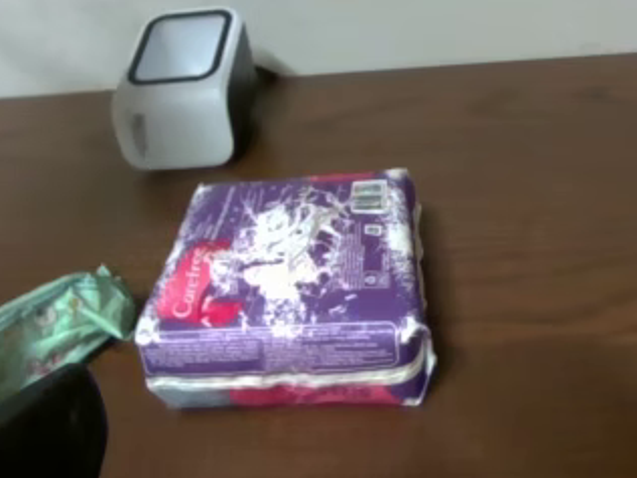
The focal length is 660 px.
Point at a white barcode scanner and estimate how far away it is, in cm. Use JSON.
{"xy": [188, 87], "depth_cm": 46.8}
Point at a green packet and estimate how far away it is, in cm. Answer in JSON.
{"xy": [41, 335], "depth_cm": 32.9}
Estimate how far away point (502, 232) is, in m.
0.395
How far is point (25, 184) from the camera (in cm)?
50.2
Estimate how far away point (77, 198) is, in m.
0.477
